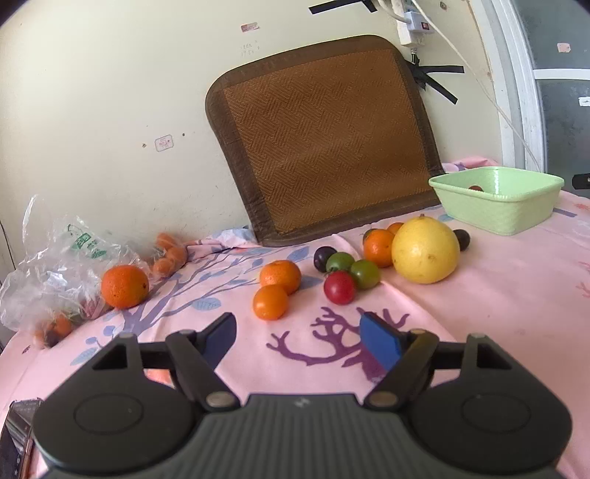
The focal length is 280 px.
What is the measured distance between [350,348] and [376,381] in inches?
1.43

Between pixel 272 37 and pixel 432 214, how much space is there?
16.08 inches

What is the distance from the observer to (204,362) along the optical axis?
0.076m

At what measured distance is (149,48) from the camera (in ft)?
1.095

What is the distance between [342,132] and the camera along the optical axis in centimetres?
44.4

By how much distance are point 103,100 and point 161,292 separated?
380 millimetres

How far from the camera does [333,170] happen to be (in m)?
0.466

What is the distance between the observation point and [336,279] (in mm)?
231

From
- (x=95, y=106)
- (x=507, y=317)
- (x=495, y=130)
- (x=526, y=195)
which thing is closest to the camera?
(x=507, y=317)

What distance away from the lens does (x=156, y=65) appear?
0.352m

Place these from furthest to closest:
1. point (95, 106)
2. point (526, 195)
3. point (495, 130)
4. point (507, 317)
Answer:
point (495, 130)
point (95, 106)
point (526, 195)
point (507, 317)

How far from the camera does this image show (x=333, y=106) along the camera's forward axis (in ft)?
1.401

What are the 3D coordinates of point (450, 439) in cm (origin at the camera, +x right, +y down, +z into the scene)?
(3.1, 3.9, 4.1)

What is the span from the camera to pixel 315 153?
0.450m

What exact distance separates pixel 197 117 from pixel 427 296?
439 mm

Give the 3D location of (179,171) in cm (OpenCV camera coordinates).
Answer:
(-21.7, -14.5, 43.7)

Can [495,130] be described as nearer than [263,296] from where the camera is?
No

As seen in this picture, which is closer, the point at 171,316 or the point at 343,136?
the point at 171,316

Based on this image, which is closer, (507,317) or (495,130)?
(507,317)

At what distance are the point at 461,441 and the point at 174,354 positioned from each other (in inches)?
3.38

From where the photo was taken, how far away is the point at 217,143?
0.432 metres

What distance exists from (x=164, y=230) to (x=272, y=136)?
0.856 ft

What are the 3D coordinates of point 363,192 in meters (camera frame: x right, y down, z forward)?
(0.113, -0.113, 0.486)
